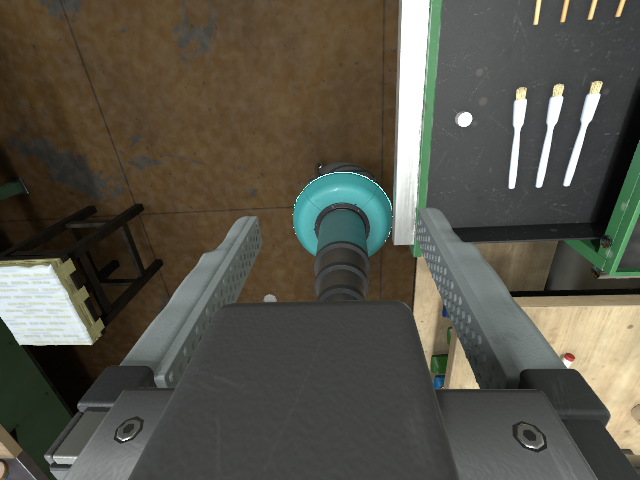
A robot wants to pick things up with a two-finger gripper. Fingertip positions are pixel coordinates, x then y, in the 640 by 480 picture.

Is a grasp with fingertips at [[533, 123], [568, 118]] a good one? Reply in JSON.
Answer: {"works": true}

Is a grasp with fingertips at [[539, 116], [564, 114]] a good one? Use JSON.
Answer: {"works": true}

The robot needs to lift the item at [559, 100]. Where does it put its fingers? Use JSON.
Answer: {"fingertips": [[529, 140], [566, 137]]}

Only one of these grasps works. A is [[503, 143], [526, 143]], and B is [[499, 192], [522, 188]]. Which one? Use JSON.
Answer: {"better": "A", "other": "slips"}

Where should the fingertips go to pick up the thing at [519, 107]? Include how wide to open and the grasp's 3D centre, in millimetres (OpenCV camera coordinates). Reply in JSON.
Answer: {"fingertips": [[504, 143], [526, 139]], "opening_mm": 34, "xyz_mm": [325, -164, 538]}

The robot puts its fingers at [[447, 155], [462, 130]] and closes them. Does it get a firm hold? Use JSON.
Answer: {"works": false, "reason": "misses"}

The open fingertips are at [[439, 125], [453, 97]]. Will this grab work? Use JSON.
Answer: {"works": false, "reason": "misses"}

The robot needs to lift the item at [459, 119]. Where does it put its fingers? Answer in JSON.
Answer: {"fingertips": [[454, 131], [469, 104]]}

